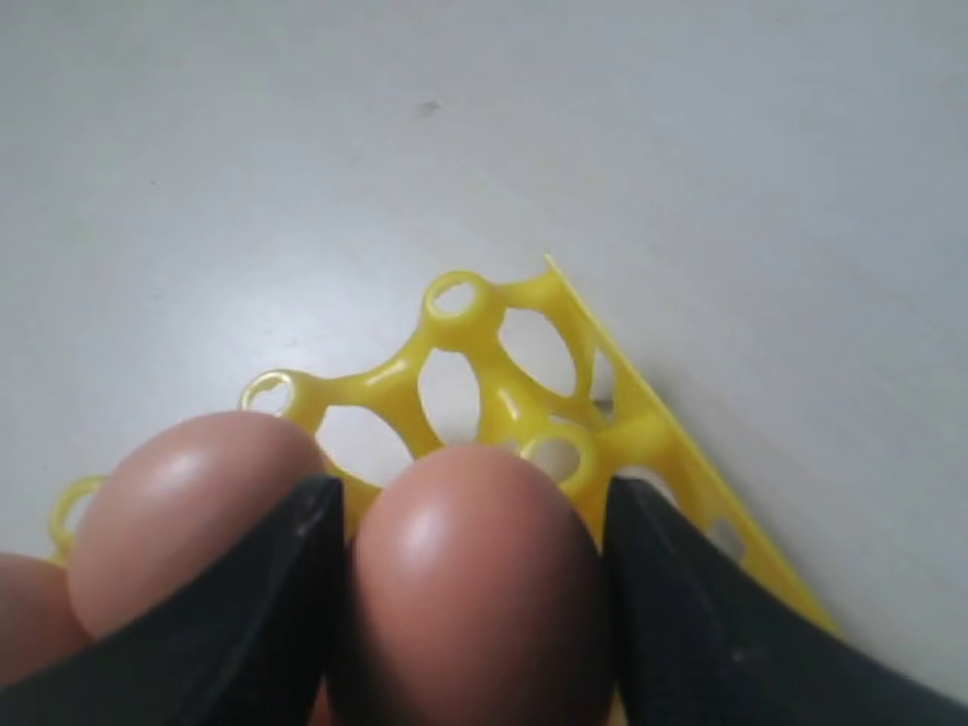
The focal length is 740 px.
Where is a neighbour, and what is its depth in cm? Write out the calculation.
Location: (188, 516)
Endpoints: (70, 593), (279, 419)
Size in pixels = √((279 − 70)² + (593 − 419)²) = 272 px
Actual size ≈ 4.9 cm
Depth = focal length × actual size ÷ size in pixels = 740 × 4.9 ÷ 272 = 13.3 cm
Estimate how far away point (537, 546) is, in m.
0.10
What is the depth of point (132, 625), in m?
0.07
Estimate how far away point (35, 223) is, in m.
0.30
